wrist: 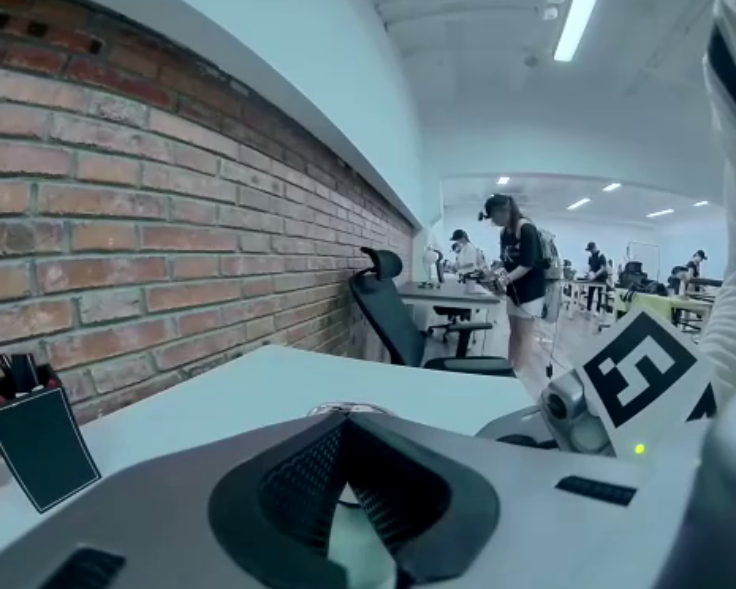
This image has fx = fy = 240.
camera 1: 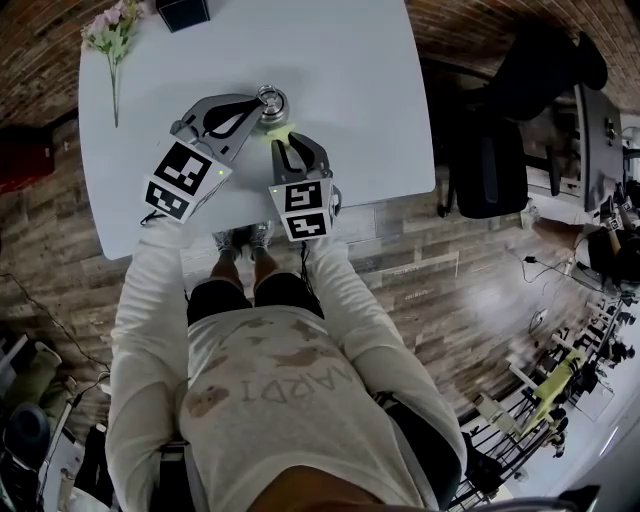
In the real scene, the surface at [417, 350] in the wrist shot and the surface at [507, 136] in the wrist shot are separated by 3.358 m, point to point.
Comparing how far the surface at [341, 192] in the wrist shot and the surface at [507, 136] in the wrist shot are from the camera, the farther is the surface at [507, 136] in the wrist shot.
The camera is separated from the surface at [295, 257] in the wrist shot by 0.797 m.
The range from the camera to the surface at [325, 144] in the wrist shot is 0.924 m.
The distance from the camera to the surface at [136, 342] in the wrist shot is 0.329 m.
